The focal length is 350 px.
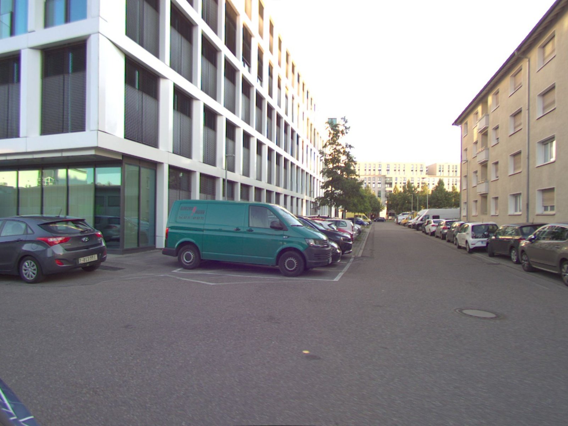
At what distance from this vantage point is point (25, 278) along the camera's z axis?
302 inches

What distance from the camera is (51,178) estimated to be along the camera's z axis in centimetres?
7263

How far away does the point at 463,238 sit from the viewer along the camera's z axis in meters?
19.1

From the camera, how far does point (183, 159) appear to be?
15591 millimetres

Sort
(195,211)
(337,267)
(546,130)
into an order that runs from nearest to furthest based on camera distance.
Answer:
1. (195,211)
2. (337,267)
3. (546,130)

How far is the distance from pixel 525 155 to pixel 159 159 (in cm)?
2216

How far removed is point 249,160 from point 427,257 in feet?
45.4

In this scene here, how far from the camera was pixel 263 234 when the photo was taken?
9277 millimetres

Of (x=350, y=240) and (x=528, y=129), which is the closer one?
(x=350, y=240)

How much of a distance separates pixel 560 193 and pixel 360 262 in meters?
12.9

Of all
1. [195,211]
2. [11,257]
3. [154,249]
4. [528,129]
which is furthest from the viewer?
[528,129]

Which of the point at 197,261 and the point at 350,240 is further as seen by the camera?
the point at 350,240

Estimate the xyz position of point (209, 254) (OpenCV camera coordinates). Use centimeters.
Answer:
(-203, 109, 968)

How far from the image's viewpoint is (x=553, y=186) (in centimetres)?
1935

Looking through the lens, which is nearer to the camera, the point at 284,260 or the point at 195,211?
the point at 284,260

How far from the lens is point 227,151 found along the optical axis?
69.5 feet

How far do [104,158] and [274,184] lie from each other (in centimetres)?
1859

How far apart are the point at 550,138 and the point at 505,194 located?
6.77 metres

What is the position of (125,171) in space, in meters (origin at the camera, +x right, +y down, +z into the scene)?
(-5.66, -1.42, 12.50)

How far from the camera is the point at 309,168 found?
45.9 metres

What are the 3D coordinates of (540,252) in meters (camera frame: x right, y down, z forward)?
(7.68, 1.16, 10.76)

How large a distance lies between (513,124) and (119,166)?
26.0 metres

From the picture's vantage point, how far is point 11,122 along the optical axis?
12.3 meters
